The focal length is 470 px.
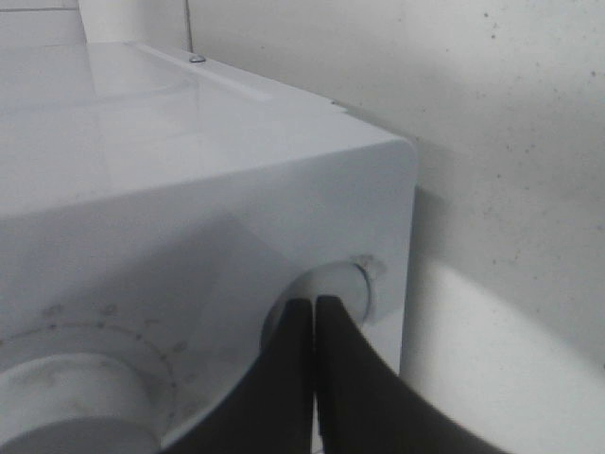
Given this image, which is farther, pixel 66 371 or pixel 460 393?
pixel 460 393

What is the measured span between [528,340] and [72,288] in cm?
10.3

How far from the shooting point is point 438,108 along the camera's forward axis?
0.442 ft

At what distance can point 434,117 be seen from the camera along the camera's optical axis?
0.136m

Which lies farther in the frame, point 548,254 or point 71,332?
point 548,254

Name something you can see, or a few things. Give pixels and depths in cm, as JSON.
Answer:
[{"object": "large knob", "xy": [66, 398], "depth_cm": 8.3}, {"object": "small round button", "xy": [339, 285], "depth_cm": 11.6}]

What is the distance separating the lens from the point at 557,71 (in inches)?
4.03

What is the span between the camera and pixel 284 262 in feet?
0.348

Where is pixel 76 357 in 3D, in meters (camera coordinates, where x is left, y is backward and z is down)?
(0.042, -0.088, 0.028)

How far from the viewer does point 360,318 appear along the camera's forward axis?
122 mm

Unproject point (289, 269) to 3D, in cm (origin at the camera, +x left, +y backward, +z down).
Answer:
(0.3, -10.8, 1.4)

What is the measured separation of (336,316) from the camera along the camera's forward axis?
0.105 metres

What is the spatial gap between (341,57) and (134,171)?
10.5 cm

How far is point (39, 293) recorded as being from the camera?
0.082 m

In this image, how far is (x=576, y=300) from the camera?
10.4 centimetres

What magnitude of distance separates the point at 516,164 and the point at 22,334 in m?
0.109

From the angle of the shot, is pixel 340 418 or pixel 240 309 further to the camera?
pixel 240 309
